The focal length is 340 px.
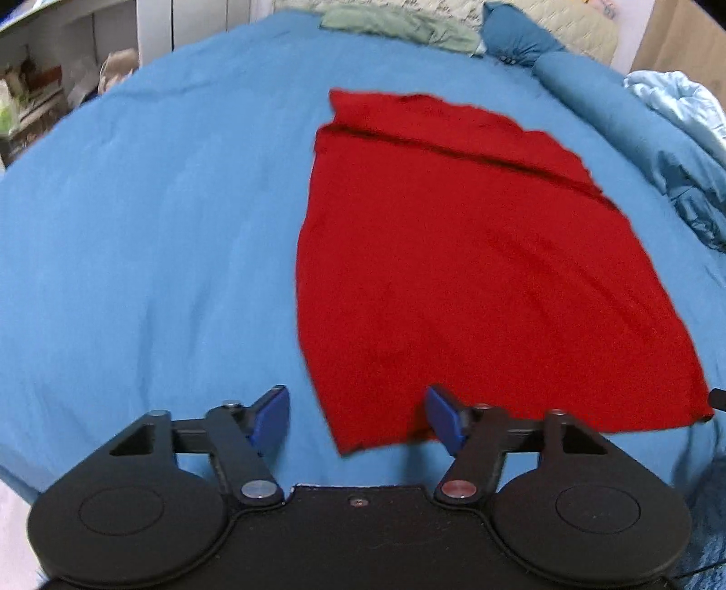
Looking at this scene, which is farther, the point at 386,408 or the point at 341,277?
the point at 341,277

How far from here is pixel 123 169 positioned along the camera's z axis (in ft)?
0.890

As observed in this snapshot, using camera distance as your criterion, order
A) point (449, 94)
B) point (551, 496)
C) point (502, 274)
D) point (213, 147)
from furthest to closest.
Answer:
point (449, 94)
point (213, 147)
point (502, 274)
point (551, 496)

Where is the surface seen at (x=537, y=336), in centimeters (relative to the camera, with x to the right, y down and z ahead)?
(13.4, 1.6, 22.9)

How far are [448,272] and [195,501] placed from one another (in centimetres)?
23.0

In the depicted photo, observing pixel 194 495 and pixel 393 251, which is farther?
pixel 393 251

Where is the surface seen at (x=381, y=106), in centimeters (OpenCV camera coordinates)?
(3.1, -30.8, 43.0)

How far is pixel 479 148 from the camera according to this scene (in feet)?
1.296

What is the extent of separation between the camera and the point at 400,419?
17.8 centimetres

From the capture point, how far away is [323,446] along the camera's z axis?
16.7 cm

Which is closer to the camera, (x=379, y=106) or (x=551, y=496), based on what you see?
(x=551, y=496)

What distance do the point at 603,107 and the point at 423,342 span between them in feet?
3.080

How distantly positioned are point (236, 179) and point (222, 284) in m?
0.128

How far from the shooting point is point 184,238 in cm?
23.2

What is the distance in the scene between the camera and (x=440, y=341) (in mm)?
212

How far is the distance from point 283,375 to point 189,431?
0.324 ft

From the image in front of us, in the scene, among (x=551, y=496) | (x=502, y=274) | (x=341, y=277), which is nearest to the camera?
(x=551, y=496)

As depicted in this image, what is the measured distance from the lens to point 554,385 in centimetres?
20.7

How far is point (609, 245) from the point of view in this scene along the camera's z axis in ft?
1.064

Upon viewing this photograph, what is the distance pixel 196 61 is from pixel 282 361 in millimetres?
715

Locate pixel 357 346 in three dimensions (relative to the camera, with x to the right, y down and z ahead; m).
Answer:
(-0.002, 0.018, 0.199)

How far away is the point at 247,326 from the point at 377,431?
0.100m

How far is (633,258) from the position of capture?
324 mm
